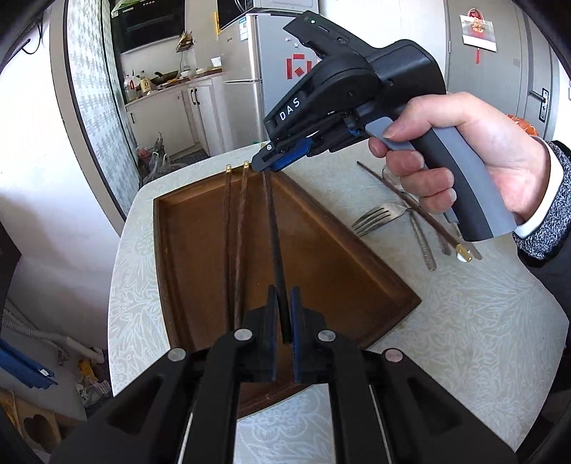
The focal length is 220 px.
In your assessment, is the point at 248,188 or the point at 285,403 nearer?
the point at 285,403

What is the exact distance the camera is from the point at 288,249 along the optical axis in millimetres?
209

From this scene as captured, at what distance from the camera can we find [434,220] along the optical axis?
227 millimetres

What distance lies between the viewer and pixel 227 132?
1.160m

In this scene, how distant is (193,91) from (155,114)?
0.529m

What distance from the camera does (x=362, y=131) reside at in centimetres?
14.1

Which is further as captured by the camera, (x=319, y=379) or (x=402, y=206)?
(x=402, y=206)

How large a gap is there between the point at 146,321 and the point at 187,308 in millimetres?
51

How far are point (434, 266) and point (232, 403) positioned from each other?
0.220 m

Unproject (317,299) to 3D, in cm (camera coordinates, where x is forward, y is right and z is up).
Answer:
(17.0, 2.7, -5.0)

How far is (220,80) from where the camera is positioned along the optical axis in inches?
36.53

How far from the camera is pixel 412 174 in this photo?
4.74 inches

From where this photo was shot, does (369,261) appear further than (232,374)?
Yes

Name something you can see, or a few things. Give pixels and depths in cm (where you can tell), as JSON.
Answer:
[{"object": "pale floral-patterned round table", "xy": [464, 321]}, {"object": "silver metal fork", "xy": [378, 217], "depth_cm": 23.3}, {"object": "dark brown wooden chopstick", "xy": [273, 228]}]

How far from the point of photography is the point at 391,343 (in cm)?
14.1

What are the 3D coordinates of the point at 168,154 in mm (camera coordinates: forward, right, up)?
(1787, -1101, 781)

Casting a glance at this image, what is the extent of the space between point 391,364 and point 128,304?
0.760 ft

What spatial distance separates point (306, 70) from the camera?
2.478ft
